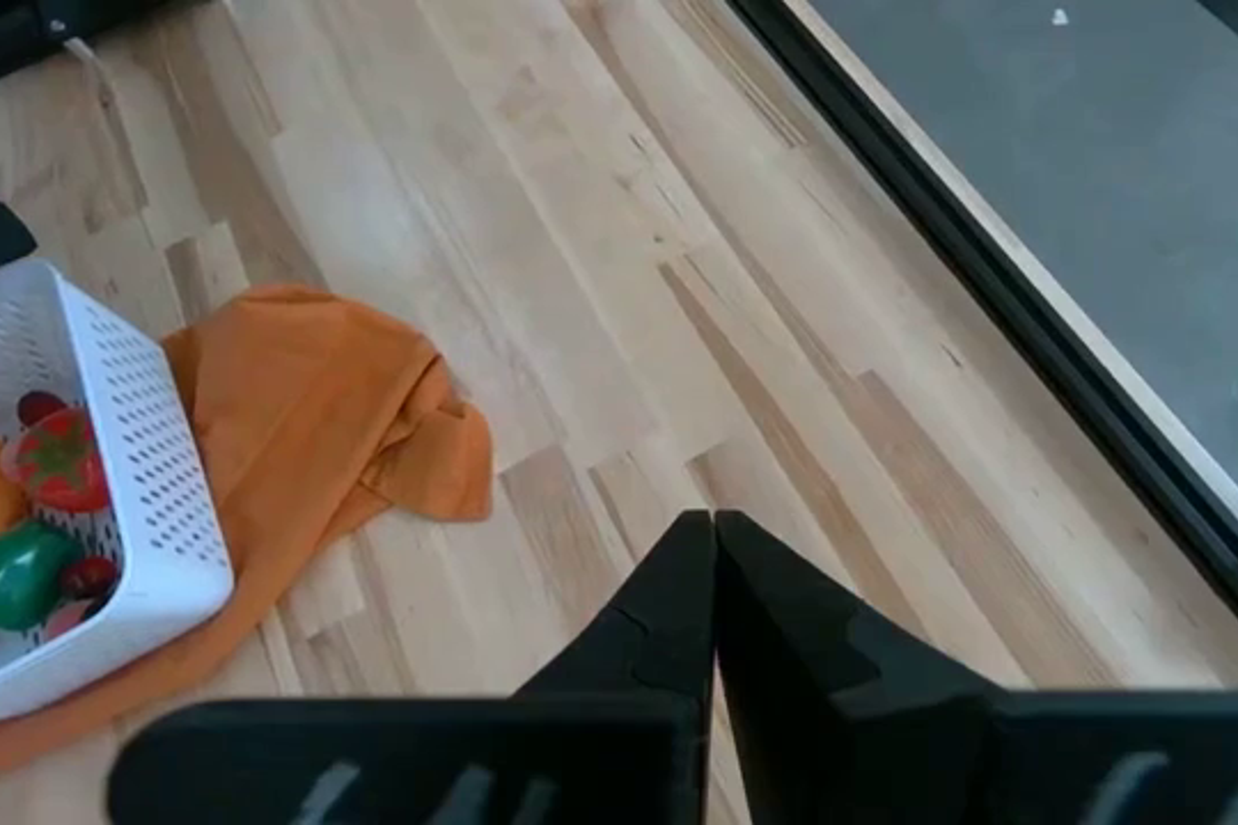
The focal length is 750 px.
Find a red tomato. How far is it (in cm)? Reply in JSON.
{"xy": [56, 459], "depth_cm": 36.7}
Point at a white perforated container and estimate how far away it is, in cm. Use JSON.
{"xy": [21, 340], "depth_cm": 39.6}
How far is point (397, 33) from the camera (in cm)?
53.0
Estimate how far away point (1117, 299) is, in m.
1.329
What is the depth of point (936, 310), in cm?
41.1
